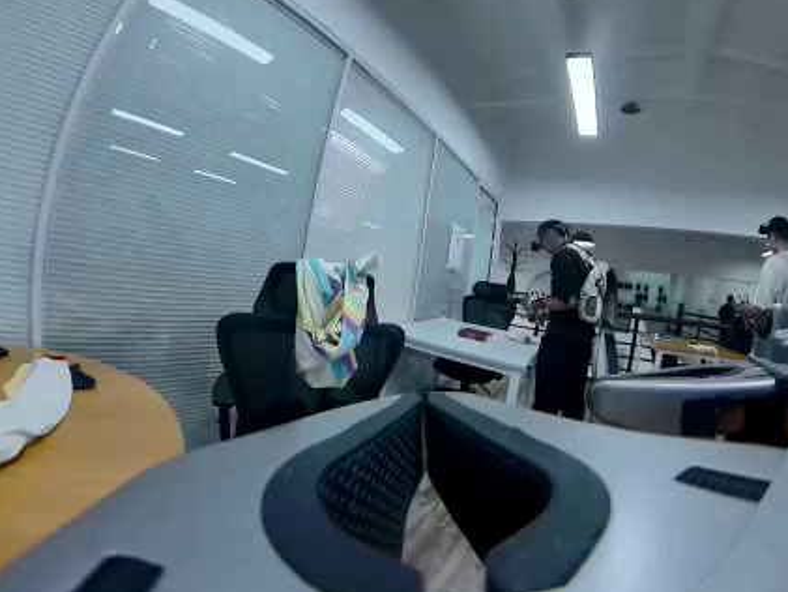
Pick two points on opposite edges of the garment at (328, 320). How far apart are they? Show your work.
Actual span ~ 15.4 cm
Opposite edges: (297, 320), (366, 321)
Apparent span = sqrt((366 - 297)**2 + (321 - 320)**2) = 69 px
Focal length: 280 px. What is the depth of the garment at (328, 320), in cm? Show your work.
Distance = focal length * actual span / apparent span = 280 * 15.4 / 69 = 62.5 cm
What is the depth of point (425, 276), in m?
2.31
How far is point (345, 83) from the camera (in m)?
1.37
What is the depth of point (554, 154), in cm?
337.5
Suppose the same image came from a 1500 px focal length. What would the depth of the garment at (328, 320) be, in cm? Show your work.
Distance = focal length * actual span / apparent span = 1500 * 15.4 / 69 = 334.8 cm
